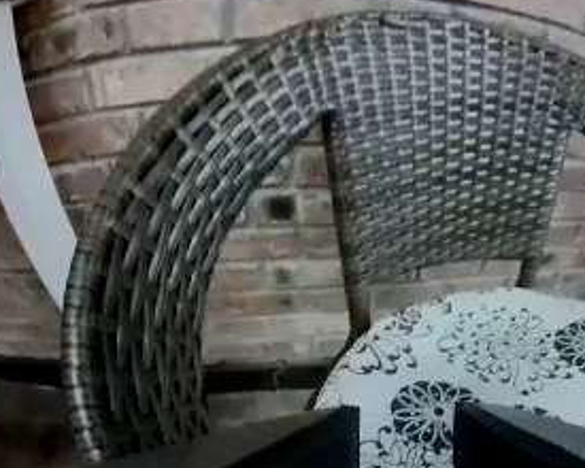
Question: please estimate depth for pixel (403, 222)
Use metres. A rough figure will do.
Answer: 0.31 metres

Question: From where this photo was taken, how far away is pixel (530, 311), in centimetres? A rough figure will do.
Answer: 30 centimetres

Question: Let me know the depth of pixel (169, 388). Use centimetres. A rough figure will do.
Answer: 16 centimetres

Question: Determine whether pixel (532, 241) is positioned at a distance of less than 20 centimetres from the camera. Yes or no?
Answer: no

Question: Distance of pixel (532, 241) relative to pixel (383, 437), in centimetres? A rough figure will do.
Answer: 28 centimetres

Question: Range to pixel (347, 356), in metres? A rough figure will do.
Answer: 0.28 metres

